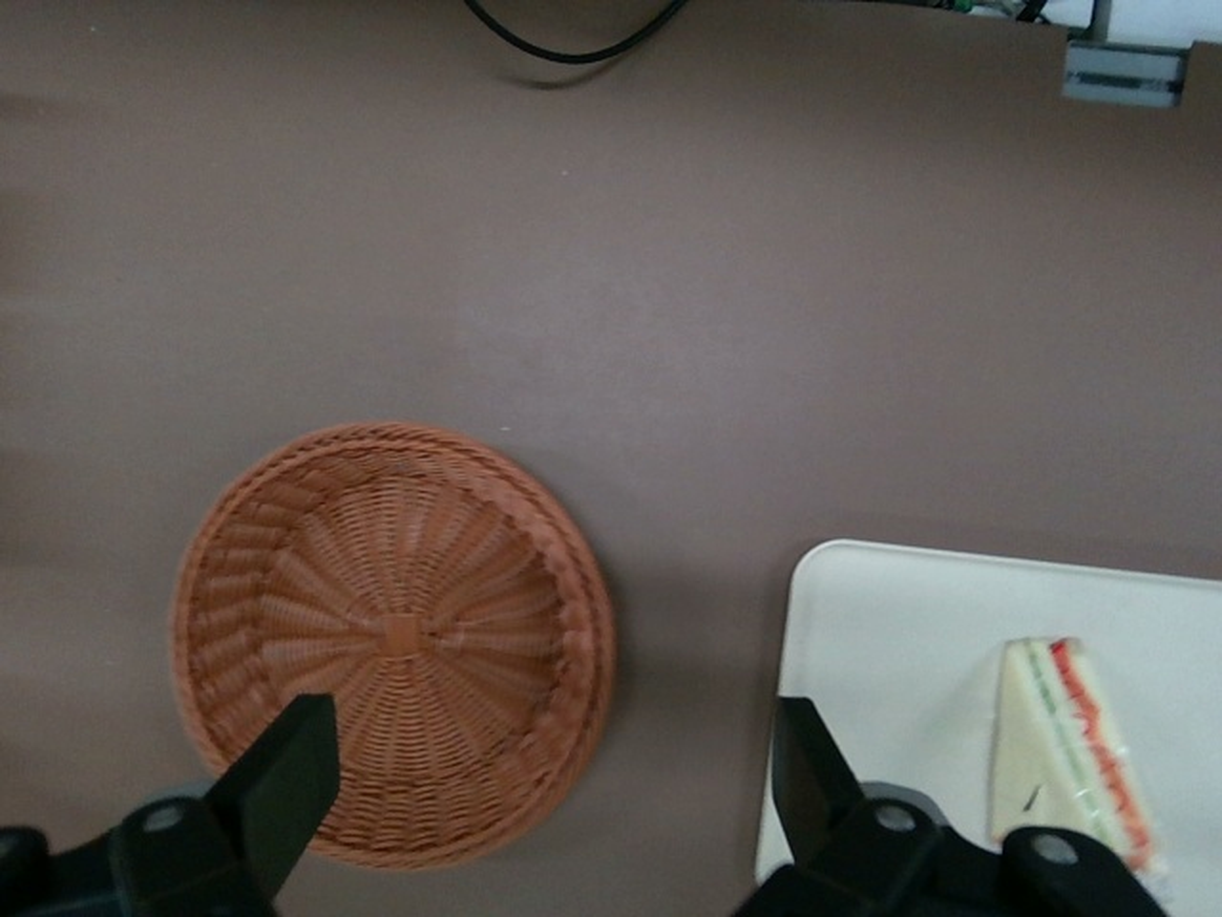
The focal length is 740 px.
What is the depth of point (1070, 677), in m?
0.48
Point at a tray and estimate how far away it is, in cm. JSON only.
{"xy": [898, 652], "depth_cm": 50.7}
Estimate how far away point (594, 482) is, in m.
0.52
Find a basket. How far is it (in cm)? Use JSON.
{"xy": [392, 640], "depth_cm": 51.5}
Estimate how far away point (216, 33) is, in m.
0.53
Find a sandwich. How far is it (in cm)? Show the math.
Pixel: (1070, 734)
Edges: (991, 755), (1127, 755)
Span in the image = 1127 − 991 = 136 px
True span ≈ 8.9 cm
Depth = focal length × true span ÷ span in the image = 740 × 8.9 ÷ 136 = 48.4 cm
